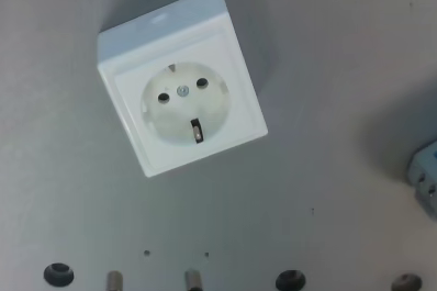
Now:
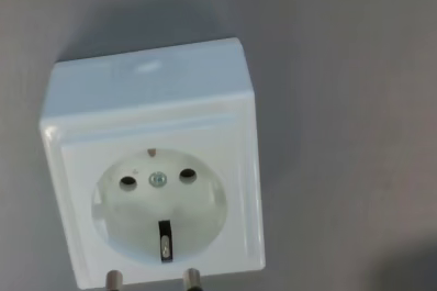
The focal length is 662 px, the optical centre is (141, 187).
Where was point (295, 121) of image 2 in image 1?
[273, 34]
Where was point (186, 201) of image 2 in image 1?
[205, 102]
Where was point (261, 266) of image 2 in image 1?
[265, 132]
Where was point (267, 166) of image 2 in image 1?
[261, 71]
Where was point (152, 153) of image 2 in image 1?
[172, 68]
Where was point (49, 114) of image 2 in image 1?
[102, 60]
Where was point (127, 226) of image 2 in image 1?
[169, 126]
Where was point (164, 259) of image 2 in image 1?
[198, 141]
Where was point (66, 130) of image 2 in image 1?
[114, 66]
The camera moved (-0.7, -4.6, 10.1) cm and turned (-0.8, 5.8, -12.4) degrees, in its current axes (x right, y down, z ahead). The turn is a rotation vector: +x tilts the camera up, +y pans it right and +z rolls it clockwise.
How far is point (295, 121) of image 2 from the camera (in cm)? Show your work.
Same point in image 1: (273, 34)
Lens distortion: small
Without the rotation = (273, 34) rotated by (0.8, -5.8, 12.4) degrees = (235, 51)
Parallax in y = 51 - 121 = -70 px
Pixels from centre = 51 - 187 = -136 px
Depth = (focal length · move down - pixels from centre · move ahead) / parallax = (662 · (-4.6) - (-136) · 10.1) / (-70) = (-3045.2 - (-1373.6)) / (-70) = -1671.6 / (-70) = 23.9 cm
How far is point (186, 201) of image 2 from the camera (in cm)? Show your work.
Same point in image 1: (205, 102)
Lens distortion: small
Without the rotation = (205, 102) rotated by (0.8, -5.8, 12.4) degrees = (156, 102)
Parallax in y = 102 - 201 = -99 px
Pixels from centre = 102 - 187 = -85 px
Depth = (focal length · move down - pixels from centre · move ahead) / parallax = (662 · (-4.6) - (-85) · 10.1) / (-99) = (-3045.2 - (-858.5)) / (-99) = -2186.7 / (-99) = 22.1 cm
